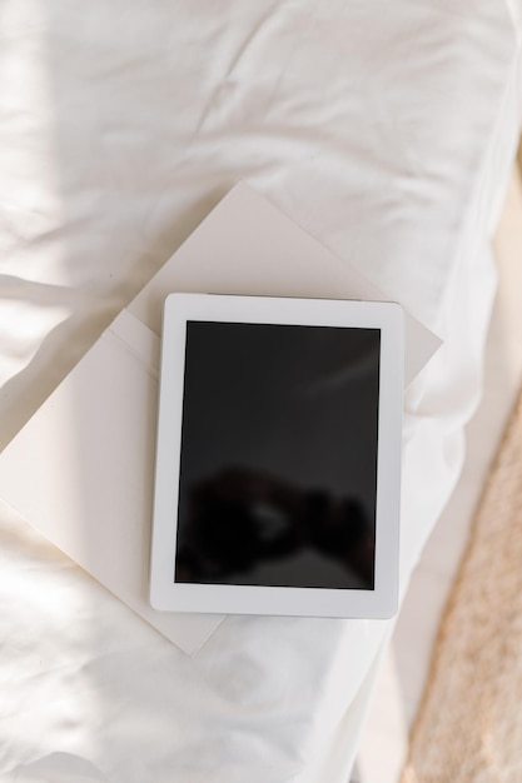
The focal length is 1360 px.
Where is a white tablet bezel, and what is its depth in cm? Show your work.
Position in the image: (173, 442)
Edges: (273, 612), (281, 299)
Apparent span = √((281 − 273)² + (612 − 299)²) = 313 px
Actual span ≈ 24.0 cm
Depth = focal length × actual span ÷ apparent span = 1360 × 24.0 ÷ 313 = 104.3 cm
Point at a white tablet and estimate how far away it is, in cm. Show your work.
Position in the image: (278, 457)
Edges: (273, 612), (283, 299)
Apparent span = √((283 − 273)² + (612 − 299)²) = 313 px
Actual span ≈ 24.0 cm
Depth = focal length × actual span ÷ apparent span = 1360 × 24.0 ÷ 313 = 104.3 cm
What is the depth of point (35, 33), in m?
1.123
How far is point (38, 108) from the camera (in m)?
1.118
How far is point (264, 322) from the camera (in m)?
1.053
